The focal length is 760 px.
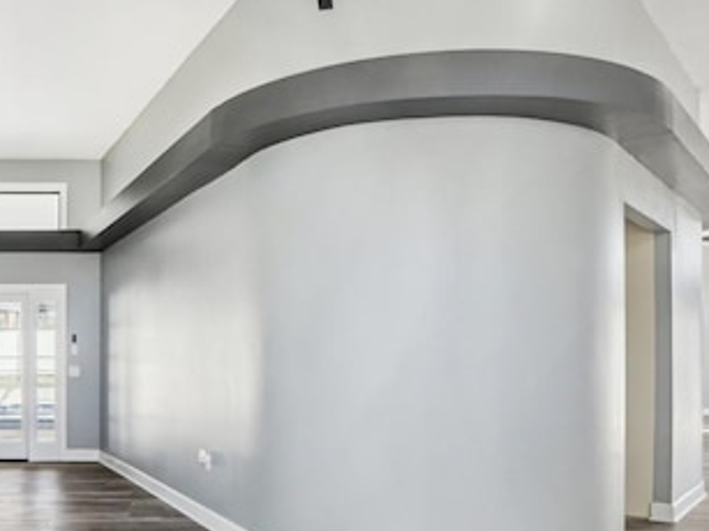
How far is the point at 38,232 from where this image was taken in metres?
8.23

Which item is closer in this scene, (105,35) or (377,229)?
(377,229)

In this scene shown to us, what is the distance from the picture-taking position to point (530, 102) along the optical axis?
397 centimetres

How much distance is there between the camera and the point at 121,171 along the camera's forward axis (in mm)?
7531

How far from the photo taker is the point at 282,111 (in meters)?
4.10

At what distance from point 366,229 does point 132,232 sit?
393 cm

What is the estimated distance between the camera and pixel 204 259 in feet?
17.6

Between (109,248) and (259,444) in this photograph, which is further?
(109,248)

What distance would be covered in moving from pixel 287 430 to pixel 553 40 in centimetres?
244

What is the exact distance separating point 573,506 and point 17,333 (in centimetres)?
671

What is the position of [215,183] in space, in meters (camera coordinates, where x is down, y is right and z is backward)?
(-0.56, -0.96, -5.22)

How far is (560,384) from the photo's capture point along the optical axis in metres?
4.07

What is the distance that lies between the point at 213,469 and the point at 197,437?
1.31 ft

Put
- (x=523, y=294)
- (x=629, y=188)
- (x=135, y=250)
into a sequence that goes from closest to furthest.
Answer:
(x=523, y=294) → (x=629, y=188) → (x=135, y=250)

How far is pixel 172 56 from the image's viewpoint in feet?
18.6

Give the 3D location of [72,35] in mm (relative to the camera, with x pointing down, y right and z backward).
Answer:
(-1596, -1972, -5270)

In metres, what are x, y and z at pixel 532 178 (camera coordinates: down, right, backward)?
(-0.42, 0.88, -4.12)

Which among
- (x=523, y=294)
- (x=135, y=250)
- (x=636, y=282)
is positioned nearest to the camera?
(x=523, y=294)

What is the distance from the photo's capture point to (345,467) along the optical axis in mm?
3970

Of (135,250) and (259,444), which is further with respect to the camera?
(135,250)

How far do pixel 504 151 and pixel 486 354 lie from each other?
3.39 feet

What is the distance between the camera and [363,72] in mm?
3897

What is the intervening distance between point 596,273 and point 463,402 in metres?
1.04
